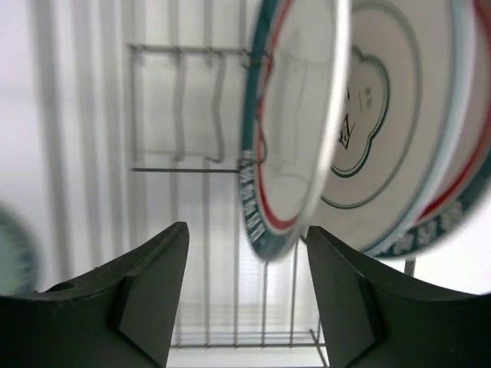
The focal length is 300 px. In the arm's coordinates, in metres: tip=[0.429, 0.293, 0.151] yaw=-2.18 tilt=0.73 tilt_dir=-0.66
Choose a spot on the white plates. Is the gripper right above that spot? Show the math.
White plates: at (368, 115)
Going straight down, the gripper lands at: (240, 190)
Gap right in the picture ≈ 0.075 m
Gap up in the picture ≈ 0.060 m
Picture right, in the arm's axes = (cos(yaw), sin(yaw)) = (cos(-2.18), sin(-2.18)) = (-0.572, -0.820)
Picture up, in the arm's axes = (-sin(yaw), cos(yaw)) = (0.820, -0.572)
Move = gap right · picture right + gap up · picture up = 0.075 · (-0.572, -0.820) + 0.060 · (0.820, -0.572) = (0.006, -0.096) m
Goal = tip + move = (0.429, 0.293) + (0.006, -0.096) = (0.435, 0.197) m
Distance to move = √(0.006² + (-0.096)²) = 0.096 m
Lined up (within 0.02 m)? 0.096 ≥ 0.02, so no
